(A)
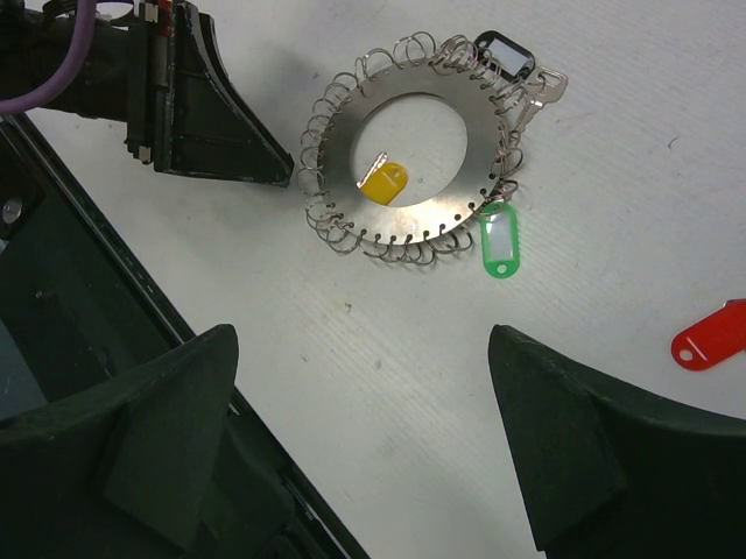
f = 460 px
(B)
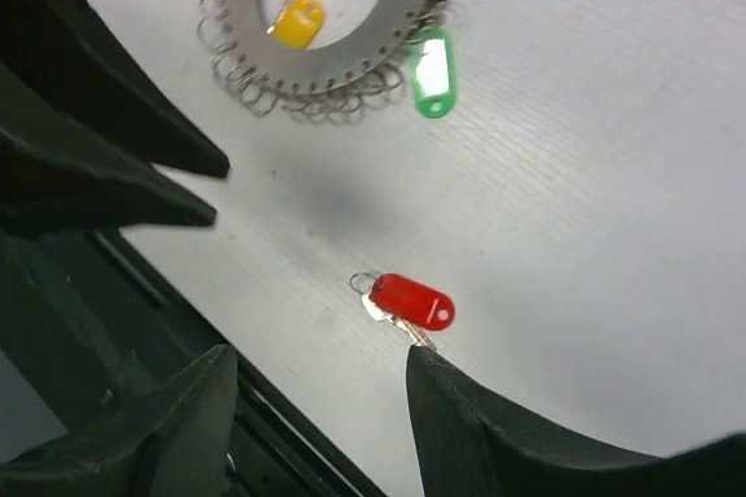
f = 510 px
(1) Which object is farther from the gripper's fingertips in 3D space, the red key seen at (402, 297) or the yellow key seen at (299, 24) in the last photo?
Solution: the yellow key
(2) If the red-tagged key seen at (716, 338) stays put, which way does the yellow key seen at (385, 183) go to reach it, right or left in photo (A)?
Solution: right
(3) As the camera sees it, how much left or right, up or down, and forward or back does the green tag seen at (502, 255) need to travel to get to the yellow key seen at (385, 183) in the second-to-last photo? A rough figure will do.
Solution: left: 7cm, up: 5cm and forward: 4cm
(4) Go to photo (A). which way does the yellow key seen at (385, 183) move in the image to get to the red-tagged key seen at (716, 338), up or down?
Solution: down
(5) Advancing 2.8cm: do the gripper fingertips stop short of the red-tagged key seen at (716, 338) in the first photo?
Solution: yes
